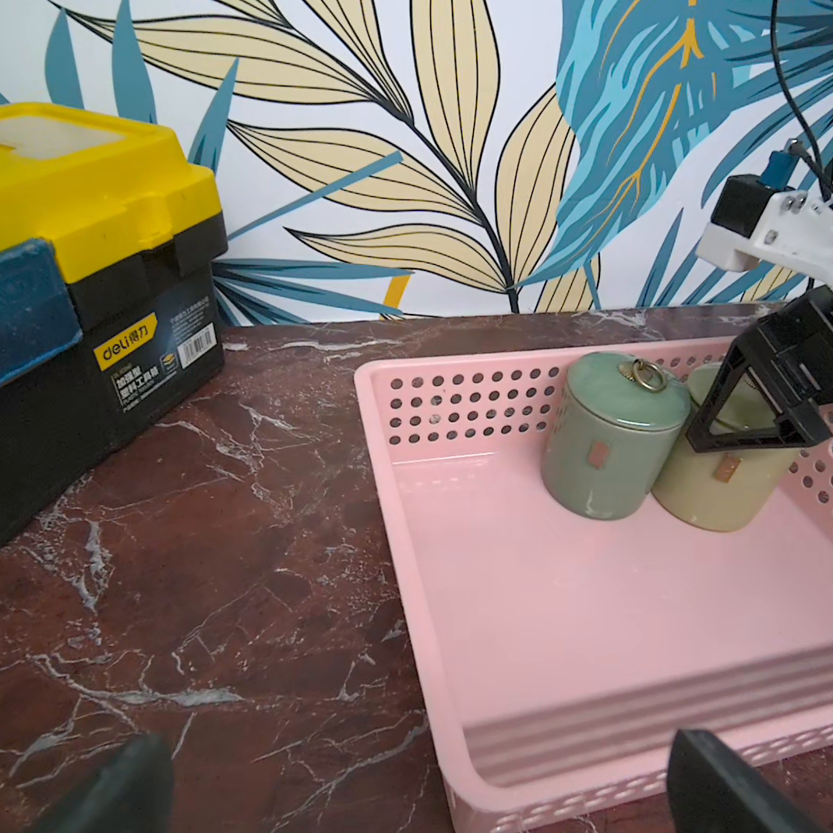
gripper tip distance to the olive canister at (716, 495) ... 33cm
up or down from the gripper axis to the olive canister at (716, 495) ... down
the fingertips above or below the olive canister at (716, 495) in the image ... below
